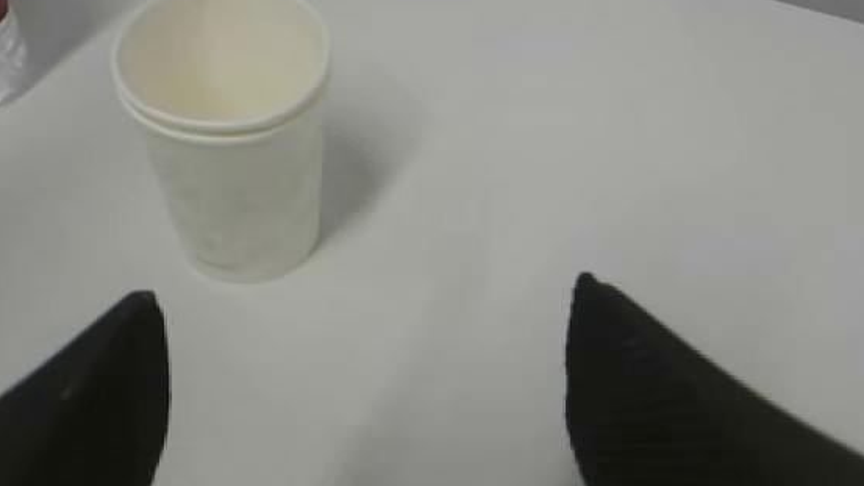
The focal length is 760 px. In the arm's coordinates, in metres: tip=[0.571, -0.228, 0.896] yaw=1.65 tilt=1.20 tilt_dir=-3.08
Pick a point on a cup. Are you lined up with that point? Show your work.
Cup: at (227, 130)
Where the gripper would land, going straight down: below the image
Gap right in the image ≈ -0.034 m
Gap up in the image ≈ 0.089 m
Image right, in the arm's axes = (cos(yaw), sin(yaw)) = (cos(1.65), sin(1.65)) = (-0.079, 0.997)
Image up, in the arm's axes = (-sin(yaw), cos(yaw)) = (-0.997, -0.079)
Move = gap right × image right + gap up × image up = -0.034 × (-0.079, 0.997) + 0.089 × (-0.997, -0.079) = (-0.086, -0.041) m
Goal = tip + move = (0.571, -0.228) + (-0.086, -0.041) = (0.485, -0.269) m
Length of the move = √((-0.086)² + (-0.041)²) = 0.095 m
Lined up (within 0.02 m)? 0.095 ≥ 0.02, so no
